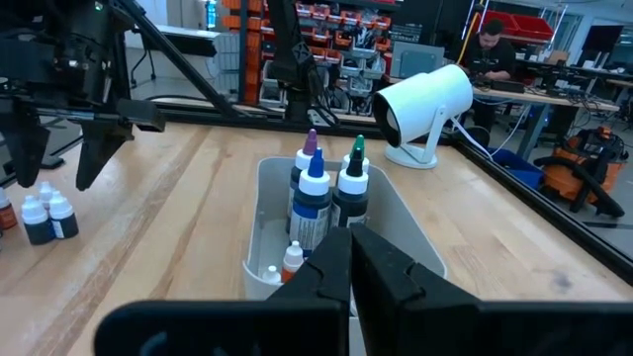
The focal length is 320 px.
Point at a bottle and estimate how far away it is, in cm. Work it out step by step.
Pixel: (313, 197)
Edges: (293, 200), (329, 204)
Size in the image = √((329 − 293)² + (204 − 200)²) = 36 px
Real size ≈ 3.4 cm
Distance from the camera = focal length × real size / size in the image = 320 × 3.4 / 36 = 30.2 cm
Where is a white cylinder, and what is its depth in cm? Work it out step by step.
Pixel: (407, 102)
Edges: (412, 77), (432, 120)
Size in the image = √((432 − 412)² + (120 − 77)²) = 47 px
Real size ≈ 8.3 cm
Distance from the camera = focal length × real size / size in the image = 320 × 8.3 / 47 = 56.5 cm
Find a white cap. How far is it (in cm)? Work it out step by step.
Pixel: (34, 212)
Edges: (35, 198), (35, 223)
Size in the image = 223 − 198 = 25 px
Real size ≈ 2.4 cm
Distance from the camera = focal length × real size / size in the image = 320 × 2.4 / 25 = 30.7 cm
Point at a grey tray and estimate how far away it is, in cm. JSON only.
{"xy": [392, 222], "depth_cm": 32.2}
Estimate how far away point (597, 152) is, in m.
2.305
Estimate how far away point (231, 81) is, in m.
2.606
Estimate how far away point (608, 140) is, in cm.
230.5
